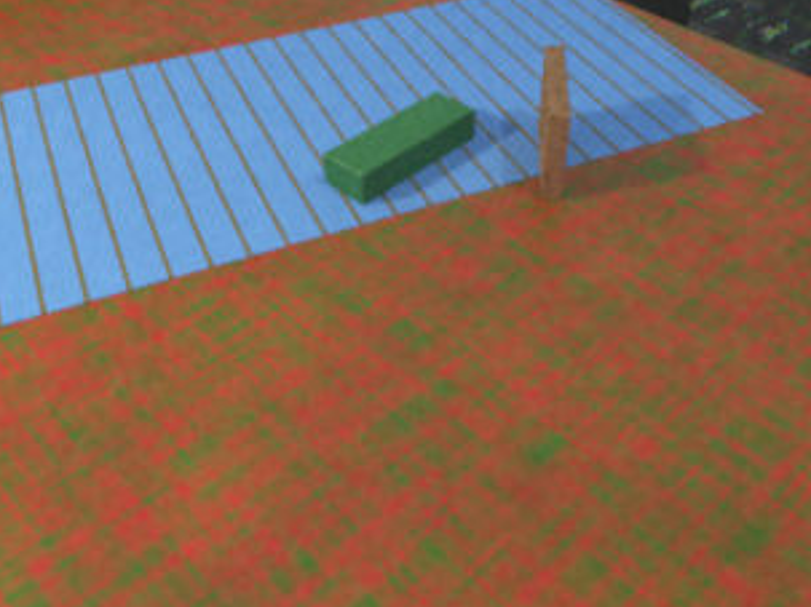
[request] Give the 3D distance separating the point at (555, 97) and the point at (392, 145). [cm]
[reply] 9.3
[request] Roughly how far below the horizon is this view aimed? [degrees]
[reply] 44
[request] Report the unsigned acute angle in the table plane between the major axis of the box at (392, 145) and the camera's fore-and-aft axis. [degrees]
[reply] 45
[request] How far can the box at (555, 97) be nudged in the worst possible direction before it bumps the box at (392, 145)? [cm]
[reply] 3.8
